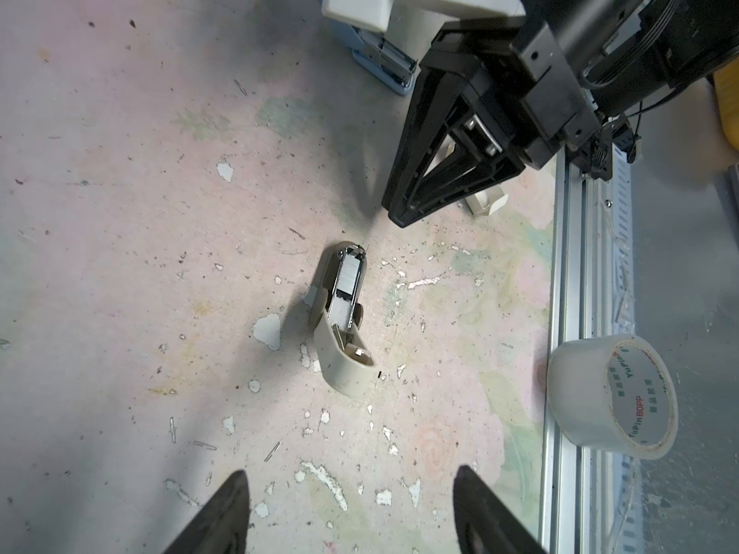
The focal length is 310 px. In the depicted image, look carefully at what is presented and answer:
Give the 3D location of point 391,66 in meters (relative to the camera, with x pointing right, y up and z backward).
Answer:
(0.017, 0.160, -0.272)

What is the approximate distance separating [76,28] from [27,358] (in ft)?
0.581

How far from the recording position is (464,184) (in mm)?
194

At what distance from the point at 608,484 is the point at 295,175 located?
0.373 metres

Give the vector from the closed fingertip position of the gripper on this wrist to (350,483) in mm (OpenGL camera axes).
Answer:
(-5, -64, -98)

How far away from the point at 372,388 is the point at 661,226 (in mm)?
474

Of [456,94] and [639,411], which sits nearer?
[456,94]

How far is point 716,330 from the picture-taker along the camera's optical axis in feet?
1.491

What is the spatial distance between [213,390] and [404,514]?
145mm

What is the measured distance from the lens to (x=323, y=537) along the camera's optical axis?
0.566 feet

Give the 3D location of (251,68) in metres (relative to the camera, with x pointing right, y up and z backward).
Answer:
(-0.085, 0.138, -0.228)

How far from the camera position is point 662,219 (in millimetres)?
456

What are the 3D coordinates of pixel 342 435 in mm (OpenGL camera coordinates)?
(-18, -96, -192)

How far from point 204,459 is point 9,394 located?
0.091m

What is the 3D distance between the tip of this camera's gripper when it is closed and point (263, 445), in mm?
103

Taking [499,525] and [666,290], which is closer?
[499,525]

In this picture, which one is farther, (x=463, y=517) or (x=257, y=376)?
(x=257, y=376)

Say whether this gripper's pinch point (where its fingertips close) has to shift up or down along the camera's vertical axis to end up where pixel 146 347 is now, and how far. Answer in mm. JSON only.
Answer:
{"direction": "up", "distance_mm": 23}

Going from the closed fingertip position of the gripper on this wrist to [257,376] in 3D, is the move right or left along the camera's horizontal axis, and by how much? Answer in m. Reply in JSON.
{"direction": "left", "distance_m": 0.061}

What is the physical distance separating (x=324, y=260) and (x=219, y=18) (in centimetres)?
17.5

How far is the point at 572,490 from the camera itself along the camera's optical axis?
27.0 cm

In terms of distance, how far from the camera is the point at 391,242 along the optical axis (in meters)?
0.246

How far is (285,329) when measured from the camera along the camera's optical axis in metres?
0.192

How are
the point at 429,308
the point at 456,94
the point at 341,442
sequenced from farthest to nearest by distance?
the point at 429,308 → the point at 341,442 → the point at 456,94

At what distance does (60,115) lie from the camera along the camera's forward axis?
0.167 m

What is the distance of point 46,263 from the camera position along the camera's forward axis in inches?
5.80

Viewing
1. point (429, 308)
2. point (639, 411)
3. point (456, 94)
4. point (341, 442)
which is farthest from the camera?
point (639, 411)
